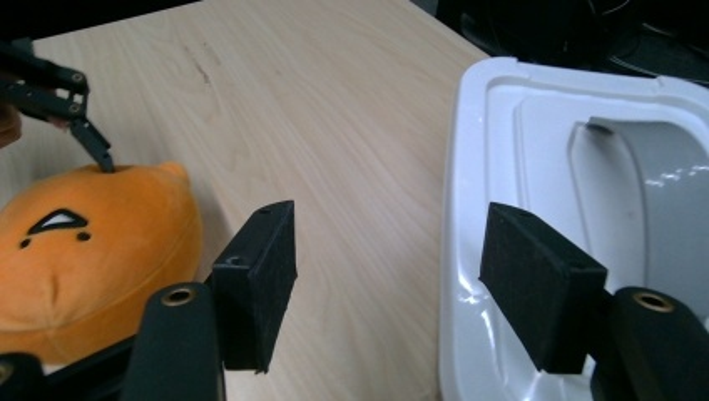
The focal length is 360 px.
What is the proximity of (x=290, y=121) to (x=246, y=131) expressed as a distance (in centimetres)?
4.8

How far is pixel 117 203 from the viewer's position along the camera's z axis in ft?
0.717

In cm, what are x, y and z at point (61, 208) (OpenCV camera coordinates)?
(-16.5, 0.4, 20.3)

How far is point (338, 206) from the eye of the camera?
1.088 ft

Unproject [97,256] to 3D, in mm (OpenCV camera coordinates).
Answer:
(-139, 30, 196)

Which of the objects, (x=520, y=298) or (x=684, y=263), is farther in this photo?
(x=684, y=263)

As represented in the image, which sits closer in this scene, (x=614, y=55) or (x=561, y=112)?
(x=561, y=112)

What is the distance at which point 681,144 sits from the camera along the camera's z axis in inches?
6.16

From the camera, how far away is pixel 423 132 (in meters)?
0.392

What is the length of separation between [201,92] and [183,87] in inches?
1.00

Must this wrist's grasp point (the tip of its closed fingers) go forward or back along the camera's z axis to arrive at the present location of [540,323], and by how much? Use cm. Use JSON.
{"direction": "back", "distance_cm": 3.7}

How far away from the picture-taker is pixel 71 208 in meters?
0.204

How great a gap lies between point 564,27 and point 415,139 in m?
1.460

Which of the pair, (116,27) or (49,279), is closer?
(49,279)

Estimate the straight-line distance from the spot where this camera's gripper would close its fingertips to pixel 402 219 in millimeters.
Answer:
215

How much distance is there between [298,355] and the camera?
255 millimetres

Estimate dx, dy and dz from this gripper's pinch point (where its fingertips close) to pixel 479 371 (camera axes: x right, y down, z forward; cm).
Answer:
(3.7, 5.4, 2.0)

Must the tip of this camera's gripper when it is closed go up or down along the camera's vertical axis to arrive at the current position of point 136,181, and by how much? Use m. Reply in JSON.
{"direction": "up", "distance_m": 0.022}

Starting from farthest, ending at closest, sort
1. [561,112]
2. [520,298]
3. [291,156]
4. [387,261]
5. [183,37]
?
1. [183,37]
2. [291,156]
3. [387,261]
4. [561,112]
5. [520,298]

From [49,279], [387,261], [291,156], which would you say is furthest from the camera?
[291,156]

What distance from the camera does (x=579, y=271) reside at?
2.67 inches

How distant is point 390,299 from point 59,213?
0.720 feet

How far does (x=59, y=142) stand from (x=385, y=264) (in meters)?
0.355

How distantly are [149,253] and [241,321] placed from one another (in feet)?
0.570

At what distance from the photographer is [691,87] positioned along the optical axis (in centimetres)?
23.0

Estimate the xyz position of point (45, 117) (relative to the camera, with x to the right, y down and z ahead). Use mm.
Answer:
(-205, -56, 240)

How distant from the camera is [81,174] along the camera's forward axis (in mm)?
231
